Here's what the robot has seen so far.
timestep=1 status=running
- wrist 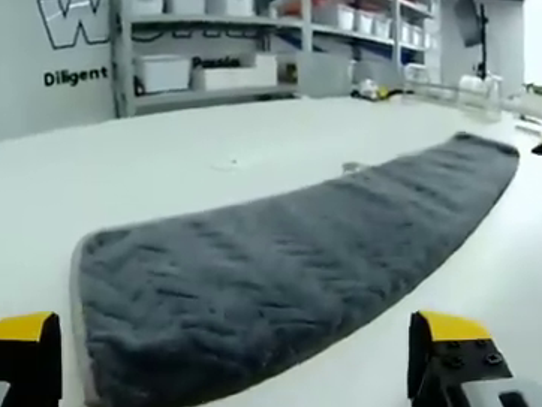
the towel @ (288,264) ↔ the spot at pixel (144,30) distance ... 2651 mm
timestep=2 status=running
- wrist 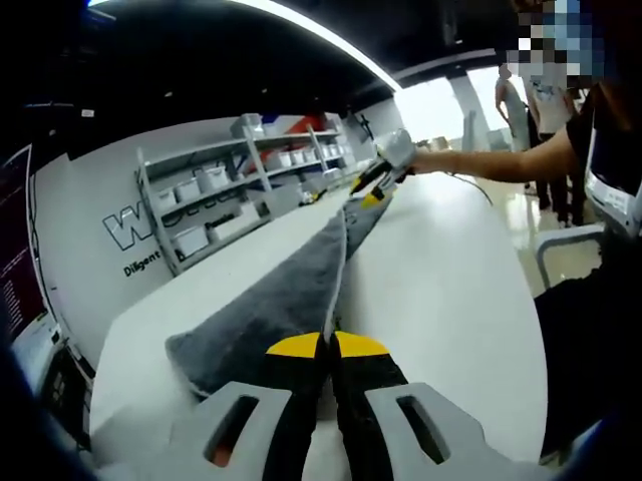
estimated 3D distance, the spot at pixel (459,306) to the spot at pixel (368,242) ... 243 mm
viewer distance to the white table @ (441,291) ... 182 mm
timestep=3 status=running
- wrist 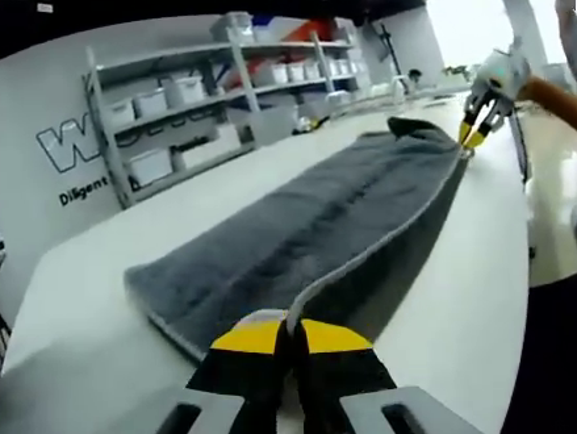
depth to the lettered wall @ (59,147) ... 1883 mm
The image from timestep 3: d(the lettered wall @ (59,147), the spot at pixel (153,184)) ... 1073 mm
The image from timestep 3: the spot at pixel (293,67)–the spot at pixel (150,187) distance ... 2335 mm
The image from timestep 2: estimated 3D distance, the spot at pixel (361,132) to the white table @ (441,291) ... 2548 mm
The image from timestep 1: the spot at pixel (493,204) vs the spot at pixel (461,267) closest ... the spot at pixel (461,267)
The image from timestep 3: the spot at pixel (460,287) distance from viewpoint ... 158 mm
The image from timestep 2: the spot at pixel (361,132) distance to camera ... 2318 mm
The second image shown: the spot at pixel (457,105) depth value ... 4167 mm
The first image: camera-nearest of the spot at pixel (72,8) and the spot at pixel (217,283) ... the spot at pixel (217,283)
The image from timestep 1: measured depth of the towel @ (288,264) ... 218 mm
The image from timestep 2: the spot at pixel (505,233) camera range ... 210 mm
